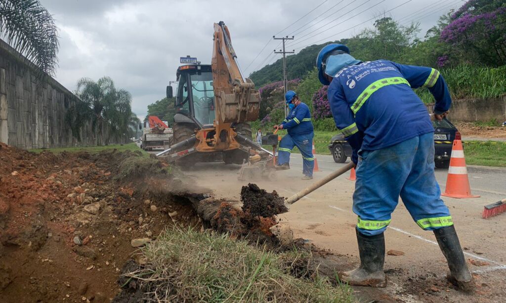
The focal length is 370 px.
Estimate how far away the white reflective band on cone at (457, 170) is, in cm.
584.8
